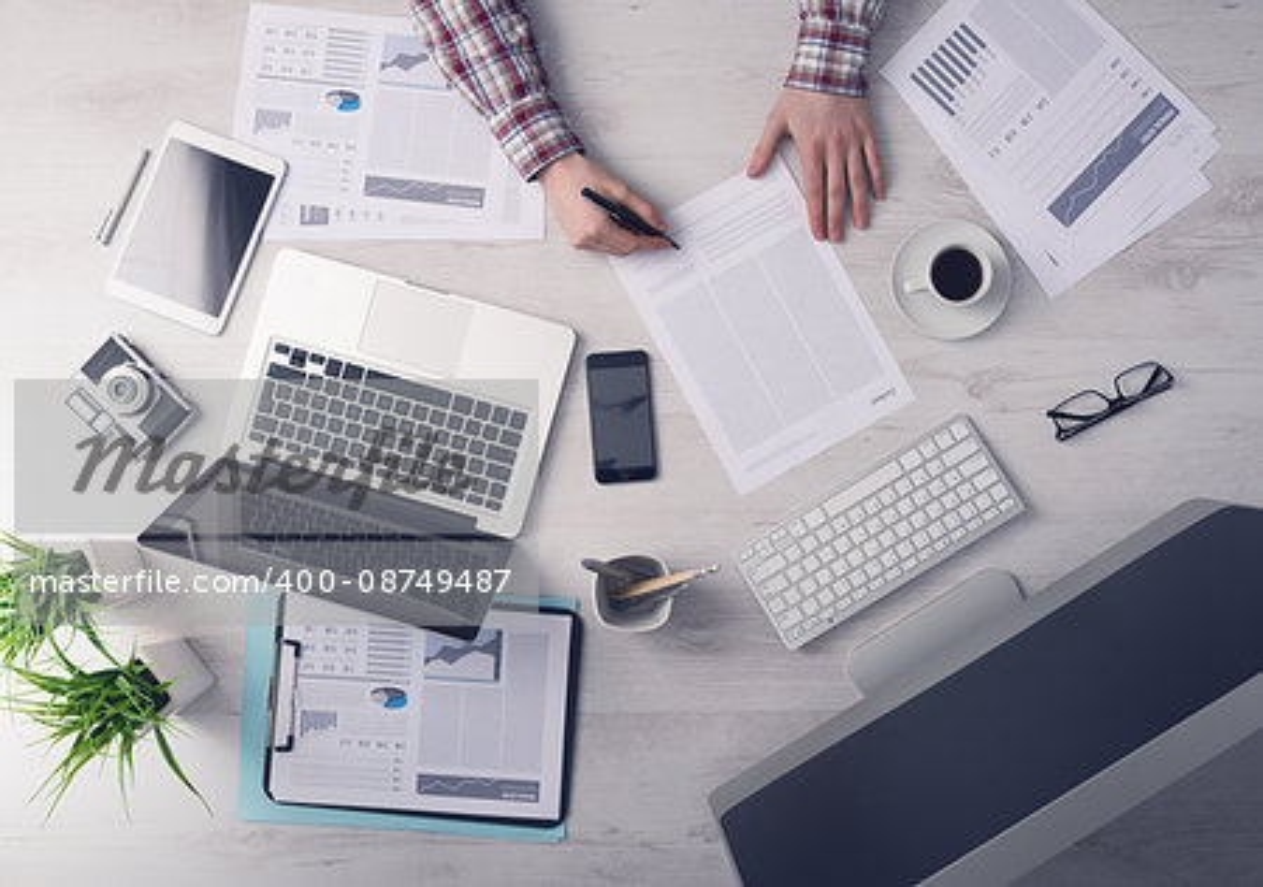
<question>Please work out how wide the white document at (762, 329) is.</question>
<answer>0.21 m</answer>
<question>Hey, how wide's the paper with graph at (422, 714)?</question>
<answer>0.18 m</answer>
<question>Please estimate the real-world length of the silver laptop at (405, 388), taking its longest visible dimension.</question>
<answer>0.32 m</answer>
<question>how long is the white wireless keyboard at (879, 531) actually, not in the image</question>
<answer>0.28 m</answer>
